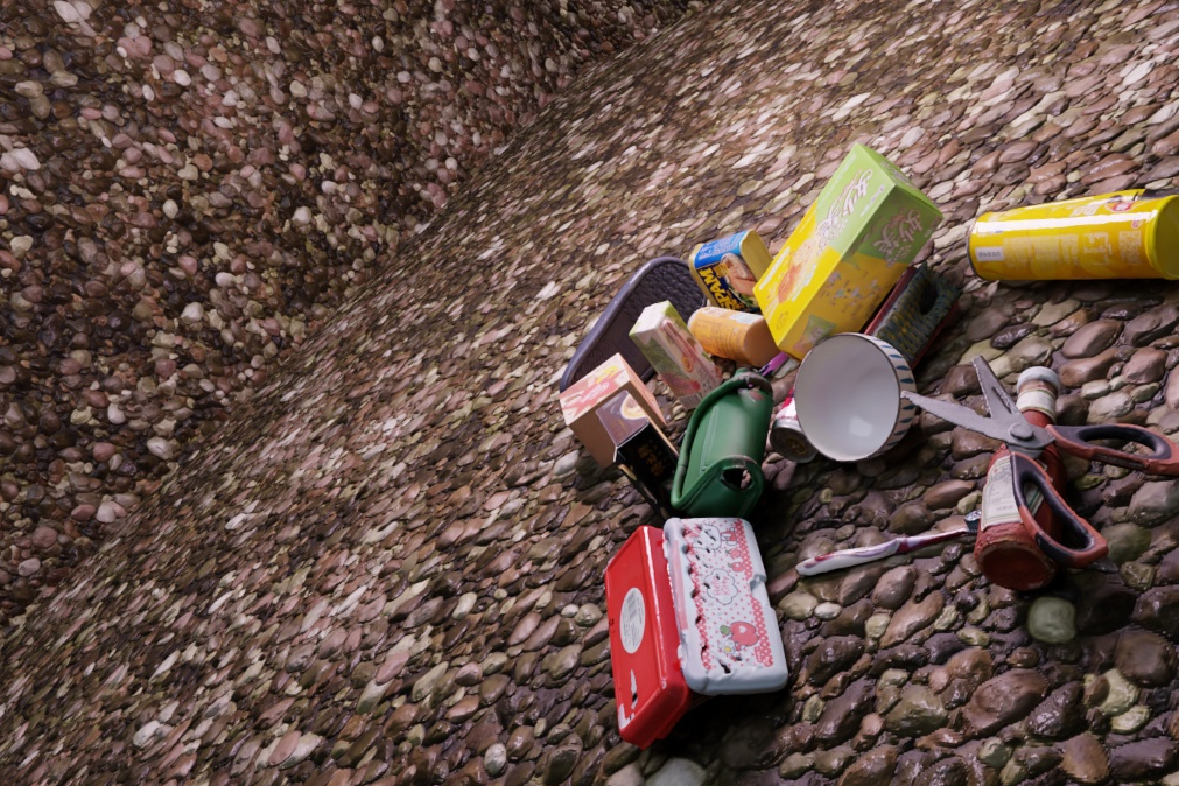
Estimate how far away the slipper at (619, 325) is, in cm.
140.6
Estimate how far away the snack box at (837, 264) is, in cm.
114.8
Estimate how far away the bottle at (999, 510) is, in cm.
80.5
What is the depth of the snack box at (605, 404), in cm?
128.7
